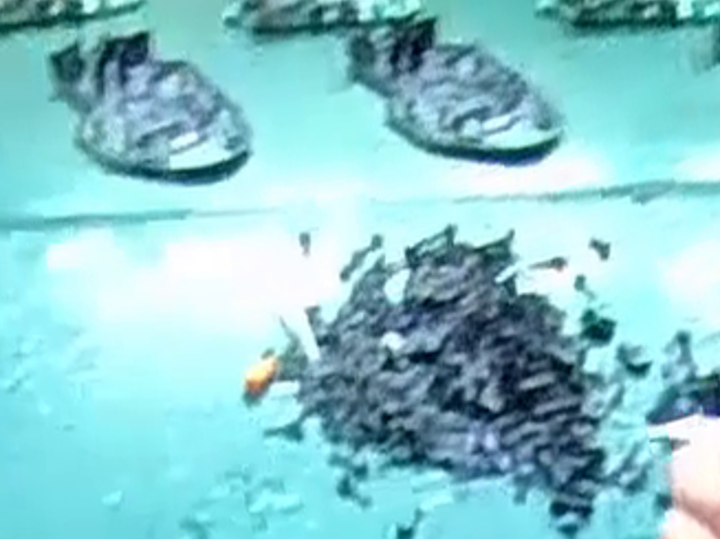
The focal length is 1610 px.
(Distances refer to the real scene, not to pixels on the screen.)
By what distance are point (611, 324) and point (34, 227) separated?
230 mm

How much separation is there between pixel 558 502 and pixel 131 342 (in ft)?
0.583

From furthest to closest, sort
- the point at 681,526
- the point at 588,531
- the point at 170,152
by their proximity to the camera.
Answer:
the point at 170,152, the point at 588,531, the point at 681,526

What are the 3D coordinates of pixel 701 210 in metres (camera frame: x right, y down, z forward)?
(0.139, -0.024, 0.684)

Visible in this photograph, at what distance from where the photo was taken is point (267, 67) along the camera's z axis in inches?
30.19

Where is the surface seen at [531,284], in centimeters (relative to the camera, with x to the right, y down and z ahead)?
(6.5, 0.6, 63.0)

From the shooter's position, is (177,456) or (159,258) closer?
(177,456)

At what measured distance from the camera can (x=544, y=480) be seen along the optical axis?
549 mm

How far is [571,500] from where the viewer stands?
0.542 metres

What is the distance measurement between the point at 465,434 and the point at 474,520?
3.8 cm

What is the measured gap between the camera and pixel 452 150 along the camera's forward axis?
2.408ft

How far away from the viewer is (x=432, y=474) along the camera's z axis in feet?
1.800

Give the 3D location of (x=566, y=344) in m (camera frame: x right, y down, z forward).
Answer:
(0.075, 0.028, 0.602)

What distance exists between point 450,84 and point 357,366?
220 mm

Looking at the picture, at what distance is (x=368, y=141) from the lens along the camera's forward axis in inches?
28.34

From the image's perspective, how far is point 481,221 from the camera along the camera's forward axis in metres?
0.661

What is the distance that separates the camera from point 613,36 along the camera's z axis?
0.814 m

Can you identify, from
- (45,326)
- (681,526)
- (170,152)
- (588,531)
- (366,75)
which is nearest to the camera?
(681,526)

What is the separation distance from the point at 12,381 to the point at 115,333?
4.9 cm

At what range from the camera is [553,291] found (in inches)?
24.69

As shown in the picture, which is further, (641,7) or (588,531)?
(641,7)

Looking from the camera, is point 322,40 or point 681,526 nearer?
point 681,526

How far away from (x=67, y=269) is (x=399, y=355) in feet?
0.443
